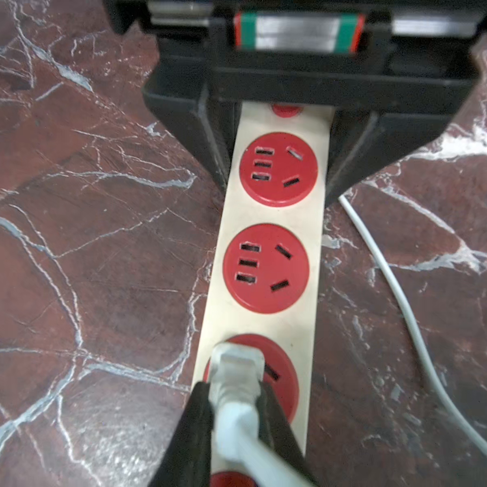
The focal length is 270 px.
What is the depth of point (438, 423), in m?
0.13
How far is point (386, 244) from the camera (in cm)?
15.1
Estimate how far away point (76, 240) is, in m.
0.16
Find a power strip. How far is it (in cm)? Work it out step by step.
Position in the image: (231, 320)
Edges: (212, 270), (318, 279)
Size in the image = √((318 - 212)² + (279 - 270)²) = 106 px
Physical size ≈ 4.5 cm
Distance = focal length · physical size / size in the image = 270 · 4.5 / 106 = 11.5 cm
